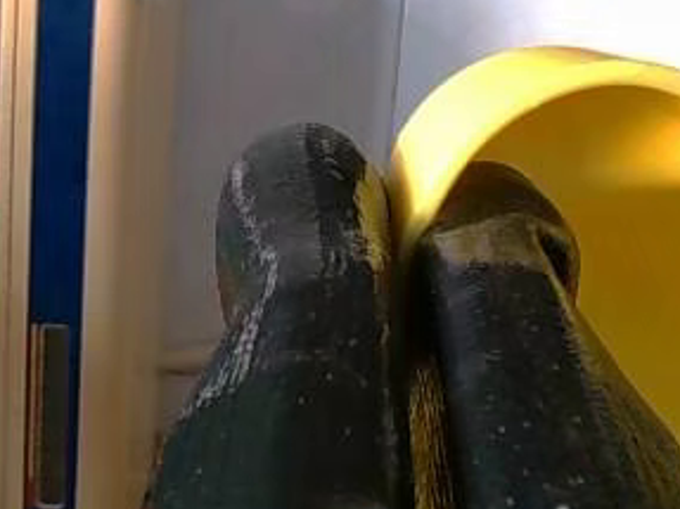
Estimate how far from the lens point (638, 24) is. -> 19.0 inches
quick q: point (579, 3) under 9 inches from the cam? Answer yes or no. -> no
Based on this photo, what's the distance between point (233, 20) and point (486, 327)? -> 17.1 inches
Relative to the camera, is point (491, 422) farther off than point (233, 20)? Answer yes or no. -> no
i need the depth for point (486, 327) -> 2.8 inches
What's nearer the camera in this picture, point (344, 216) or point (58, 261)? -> point (344, 216)
